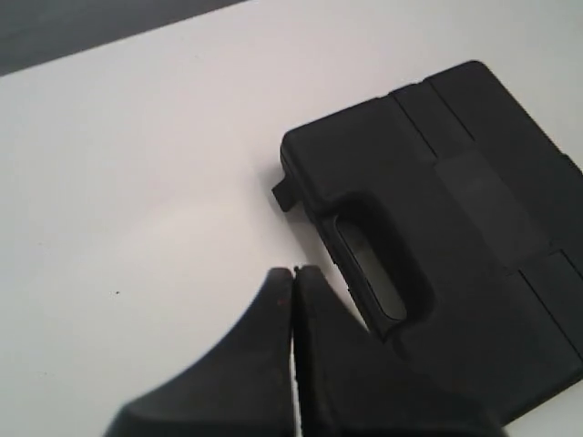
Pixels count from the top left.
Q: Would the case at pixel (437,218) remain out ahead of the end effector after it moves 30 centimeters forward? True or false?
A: False.
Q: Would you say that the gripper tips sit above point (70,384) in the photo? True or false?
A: True.
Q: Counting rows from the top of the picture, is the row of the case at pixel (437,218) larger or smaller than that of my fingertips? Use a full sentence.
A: The row number is smaller for the case at pixel (437,218).
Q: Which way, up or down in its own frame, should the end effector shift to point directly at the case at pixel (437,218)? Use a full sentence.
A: In gripper coordinates, pointing straight at the case at pixel (437,218) requires the gripper to move down.
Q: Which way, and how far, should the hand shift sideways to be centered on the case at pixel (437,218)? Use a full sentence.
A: The sideways correction needed to align the end effector with the case at pixel (437,218) is 10.9 centimeters to the right.
